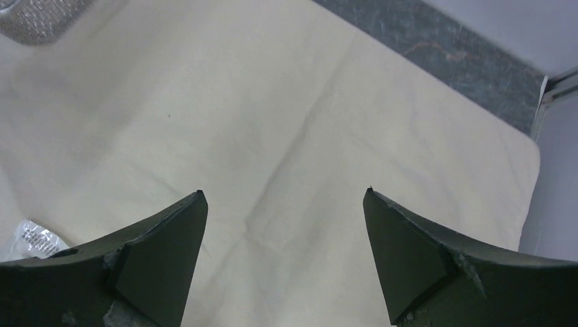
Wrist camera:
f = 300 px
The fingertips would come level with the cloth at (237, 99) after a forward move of 199 mm.
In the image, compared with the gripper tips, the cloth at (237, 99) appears higher.
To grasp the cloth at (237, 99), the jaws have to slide left.
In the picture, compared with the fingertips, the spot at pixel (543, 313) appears lower.
